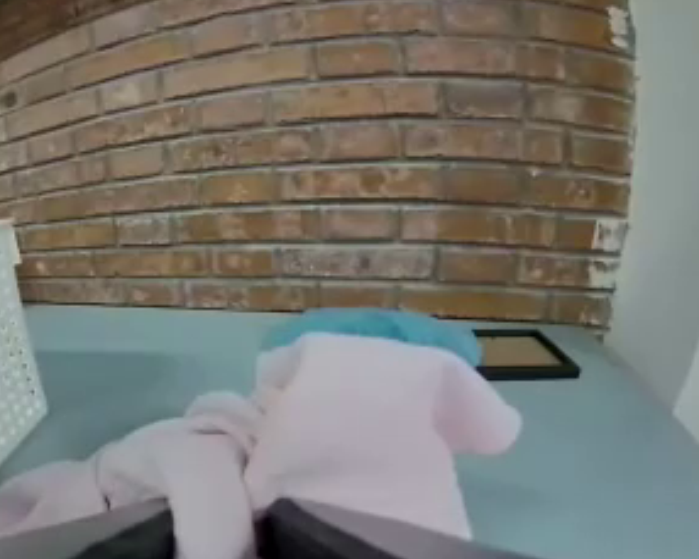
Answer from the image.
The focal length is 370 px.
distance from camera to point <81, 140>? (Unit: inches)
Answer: Point <81, 140> sits about 21 inches away.
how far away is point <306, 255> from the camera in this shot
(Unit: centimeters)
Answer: Somewhere near 58 centimeters.
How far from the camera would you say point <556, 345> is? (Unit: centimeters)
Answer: Looks like 49 centimeters.
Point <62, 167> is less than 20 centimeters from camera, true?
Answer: No
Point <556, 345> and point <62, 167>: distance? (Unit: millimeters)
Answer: Around 848 millimeters.
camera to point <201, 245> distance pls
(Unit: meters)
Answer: Approximately 0.58 meters.
